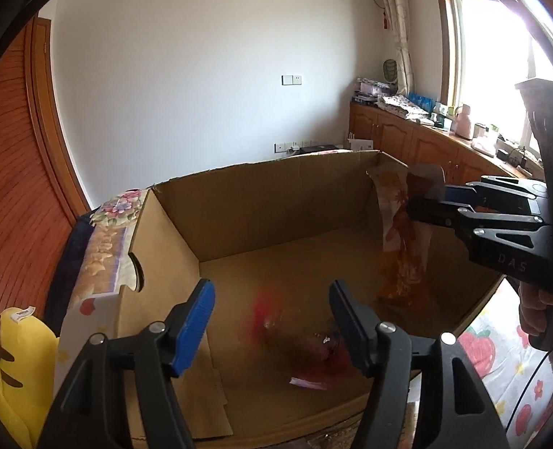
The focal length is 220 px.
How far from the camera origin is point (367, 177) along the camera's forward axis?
28.9 cm

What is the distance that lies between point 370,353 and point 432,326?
0.655ft

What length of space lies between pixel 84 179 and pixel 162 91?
101.7cm

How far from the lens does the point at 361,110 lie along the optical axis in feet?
5.46

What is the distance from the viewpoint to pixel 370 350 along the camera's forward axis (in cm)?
6.5

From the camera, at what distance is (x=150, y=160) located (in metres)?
1.53

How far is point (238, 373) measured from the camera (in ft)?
0.57

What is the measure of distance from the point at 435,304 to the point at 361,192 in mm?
185

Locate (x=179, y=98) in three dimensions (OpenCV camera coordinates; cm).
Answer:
(-70.7, -92.7, 133.7)

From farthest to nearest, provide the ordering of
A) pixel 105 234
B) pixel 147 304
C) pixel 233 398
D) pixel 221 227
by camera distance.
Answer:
pixel 105 234, pixel 221 227, pixel 233 398, pixel 147 304

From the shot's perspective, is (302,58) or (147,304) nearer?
(147,304)

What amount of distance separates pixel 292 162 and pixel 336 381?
231 millimetres

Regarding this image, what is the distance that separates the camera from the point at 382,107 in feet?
4.67

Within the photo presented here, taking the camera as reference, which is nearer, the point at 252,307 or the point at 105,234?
the point at 252,307

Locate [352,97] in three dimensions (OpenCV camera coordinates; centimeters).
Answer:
(70.2, -117.4, 173.2)

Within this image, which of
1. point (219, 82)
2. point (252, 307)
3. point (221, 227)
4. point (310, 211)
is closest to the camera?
point (252, 307)

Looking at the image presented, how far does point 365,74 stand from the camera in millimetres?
1611

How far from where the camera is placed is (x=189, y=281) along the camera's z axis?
0.740ft

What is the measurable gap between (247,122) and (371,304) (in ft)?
5.60

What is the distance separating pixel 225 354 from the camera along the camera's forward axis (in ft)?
0.63

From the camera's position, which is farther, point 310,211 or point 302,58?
point 302,58

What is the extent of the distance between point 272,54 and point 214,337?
1814 mm

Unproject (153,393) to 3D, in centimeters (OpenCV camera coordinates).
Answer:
(-3.5, 4.9, 4.3)
